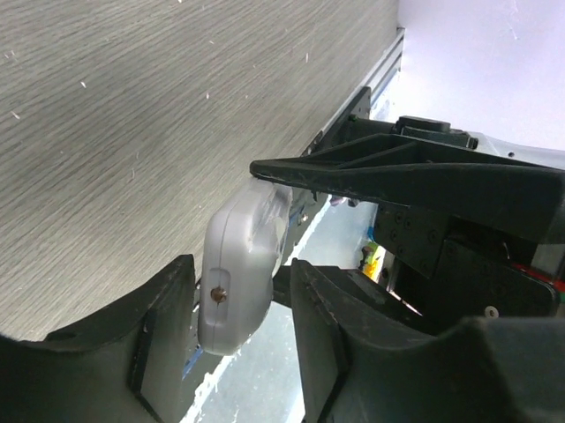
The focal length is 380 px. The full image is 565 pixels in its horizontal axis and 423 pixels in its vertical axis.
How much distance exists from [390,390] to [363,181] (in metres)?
0.115

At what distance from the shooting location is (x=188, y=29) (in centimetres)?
22.0

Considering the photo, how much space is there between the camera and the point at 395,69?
2.312 feet

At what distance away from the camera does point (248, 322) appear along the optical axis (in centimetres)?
12.0

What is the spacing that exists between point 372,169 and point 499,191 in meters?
0.045

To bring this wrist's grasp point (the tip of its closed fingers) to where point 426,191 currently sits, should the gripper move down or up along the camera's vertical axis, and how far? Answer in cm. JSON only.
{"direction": "up", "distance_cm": 2.6}

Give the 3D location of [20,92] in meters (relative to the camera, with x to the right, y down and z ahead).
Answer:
(-0.105, -0.048, 0.143)

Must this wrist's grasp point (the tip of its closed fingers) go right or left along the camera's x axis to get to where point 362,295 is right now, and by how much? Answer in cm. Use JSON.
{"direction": "right", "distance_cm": 5.5}

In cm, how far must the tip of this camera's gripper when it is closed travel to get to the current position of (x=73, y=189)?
9.4

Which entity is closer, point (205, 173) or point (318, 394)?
point (318, 394)

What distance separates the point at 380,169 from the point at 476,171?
3.3 centimetres

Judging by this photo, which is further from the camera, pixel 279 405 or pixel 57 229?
pixel 279 405

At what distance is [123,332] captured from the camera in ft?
0.218

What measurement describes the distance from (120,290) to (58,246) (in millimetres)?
57

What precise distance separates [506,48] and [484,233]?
1.988ft

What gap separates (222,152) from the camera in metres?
0.283

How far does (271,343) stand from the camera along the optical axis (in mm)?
484

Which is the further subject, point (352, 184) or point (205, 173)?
point (205, 173)

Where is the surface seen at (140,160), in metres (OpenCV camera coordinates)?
(-0.081, -0.029, 0.212)

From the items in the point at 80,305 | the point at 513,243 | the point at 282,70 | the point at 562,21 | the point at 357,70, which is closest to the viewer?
the point at 513,243

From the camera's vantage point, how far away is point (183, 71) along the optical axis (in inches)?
8.84

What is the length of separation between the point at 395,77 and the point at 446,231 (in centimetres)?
61.9

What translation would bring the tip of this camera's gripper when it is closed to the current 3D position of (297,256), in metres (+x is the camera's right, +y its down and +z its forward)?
(0.034, 0.038, 0.335)

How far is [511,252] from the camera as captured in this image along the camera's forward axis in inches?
6.17

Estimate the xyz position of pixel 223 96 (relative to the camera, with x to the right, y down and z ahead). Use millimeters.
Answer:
(-42, -82, 267)

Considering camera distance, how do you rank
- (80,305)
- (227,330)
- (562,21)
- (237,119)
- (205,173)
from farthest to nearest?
(562,21)
(237,119)
(205,173)
(80,305)
(227,330)

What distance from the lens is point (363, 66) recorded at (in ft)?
1.782
